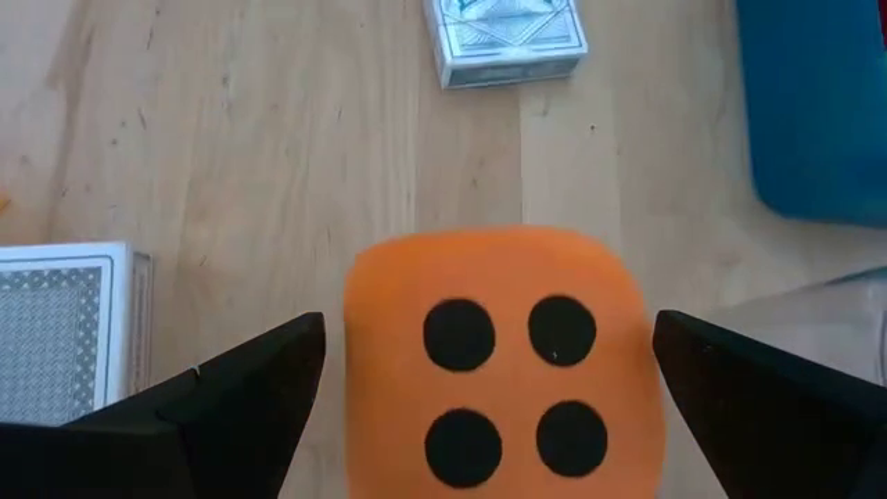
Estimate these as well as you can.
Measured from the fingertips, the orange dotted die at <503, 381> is 0.6 inches away.
